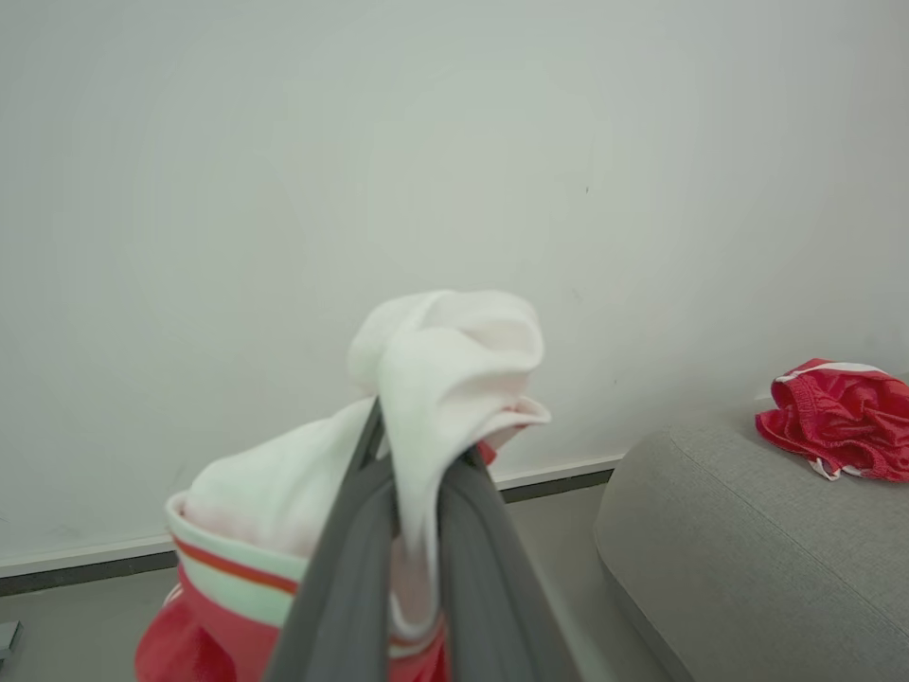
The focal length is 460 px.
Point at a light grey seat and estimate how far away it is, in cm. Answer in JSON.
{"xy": [797, 576], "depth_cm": 44.2}
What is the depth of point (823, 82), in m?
0.708
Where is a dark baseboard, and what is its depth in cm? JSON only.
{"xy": [10, 585], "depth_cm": 69.1}
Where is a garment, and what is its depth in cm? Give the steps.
Location: (852, 422)
Endpoints: (847, 472), (850, 362)
Size in the image = sqrt((850 - 847)**2 + (472 - 362)**2) = 110 px
Real size ~ 12.4 cm
Distance from the camera = focal length * real size / size in the image = 460 * 12.4 / 110 = 51.9 cm
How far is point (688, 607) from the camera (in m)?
0.545
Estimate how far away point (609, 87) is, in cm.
62.4
